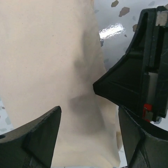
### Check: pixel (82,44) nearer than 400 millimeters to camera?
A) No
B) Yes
B

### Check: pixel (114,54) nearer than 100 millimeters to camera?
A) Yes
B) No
B

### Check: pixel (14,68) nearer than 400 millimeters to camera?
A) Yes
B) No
A

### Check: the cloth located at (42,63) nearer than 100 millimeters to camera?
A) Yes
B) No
B

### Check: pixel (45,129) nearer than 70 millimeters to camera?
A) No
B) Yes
A

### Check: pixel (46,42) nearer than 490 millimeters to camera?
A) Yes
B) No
A

